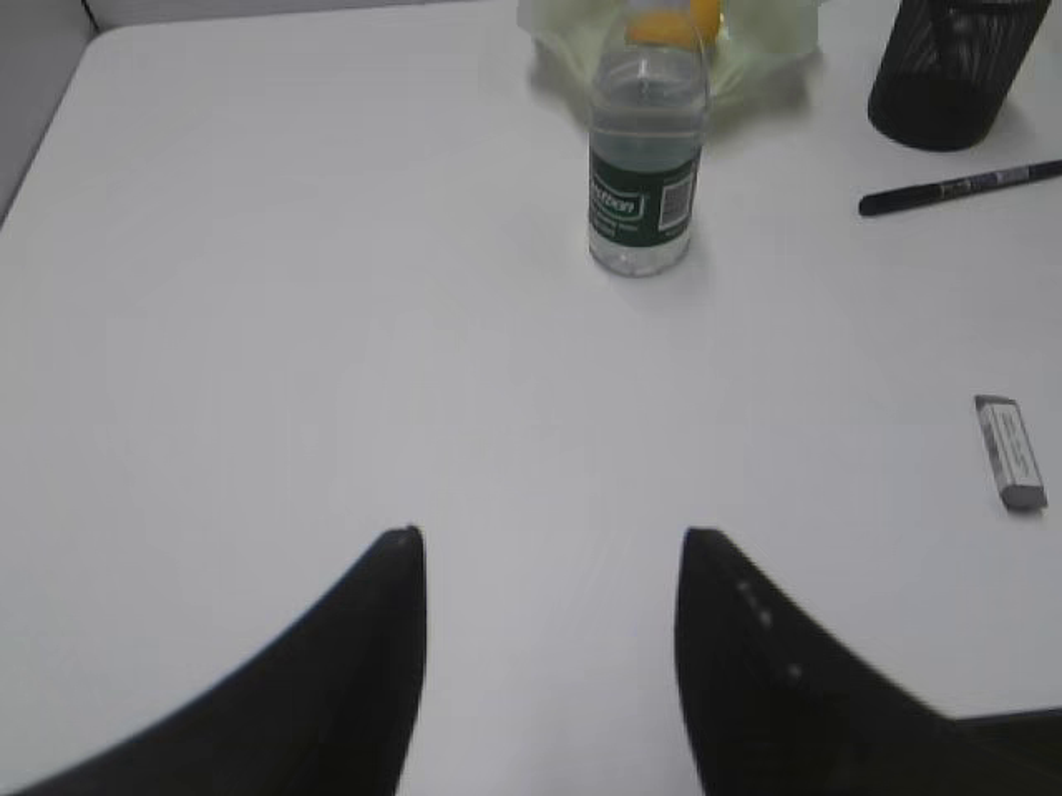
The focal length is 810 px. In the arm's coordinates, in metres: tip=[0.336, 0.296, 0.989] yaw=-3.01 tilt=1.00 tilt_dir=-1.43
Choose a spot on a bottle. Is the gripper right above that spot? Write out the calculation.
Bottle: at (651, 82)
Where the gripper would land: below the image
Offset right in the image ≈ 0.048 m
Offset up in the image ≈ 0.288 m
Image right, in the arm's axes = (cos(yaw), sin(yaw)) = (cos(-3.01), sin(-3.01)) = (-0.991, -0.131)
Image up, in the arm's axes = (-sin(yaw), cos(yaw)) = (0.131, -0.991)
Move = offset right × image right + offset up × image up = 0.048 × (-0.991, -0.131) + 0.288 × (0.131, -0.991) = (-0.010, -0.292) m
New position = tip + move = (0.336, 0.296) + (-0.010, -0.292) = (0.326, 0.004) m
Length of the move = √((-0.010)² + (-0.292)²) = 0.292 m
Lined up (within 0.02 m)? 0.292 ≥ 0.02, so no
